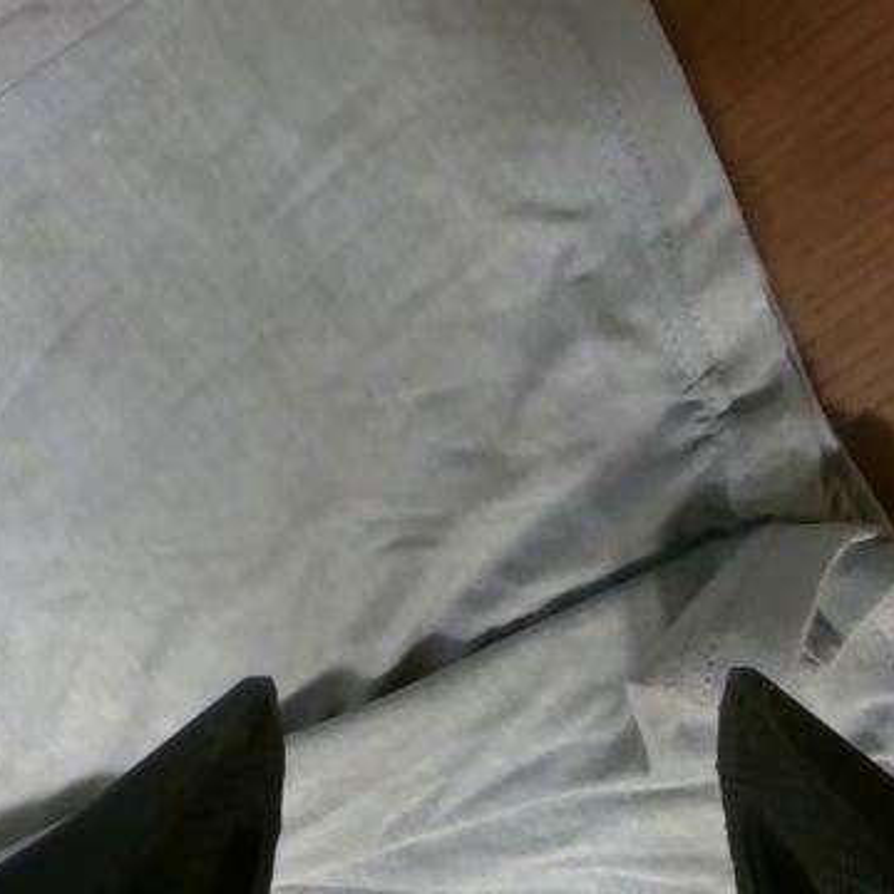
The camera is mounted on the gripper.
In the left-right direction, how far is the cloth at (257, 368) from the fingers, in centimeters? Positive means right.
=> -6
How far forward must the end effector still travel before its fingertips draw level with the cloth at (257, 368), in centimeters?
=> 11
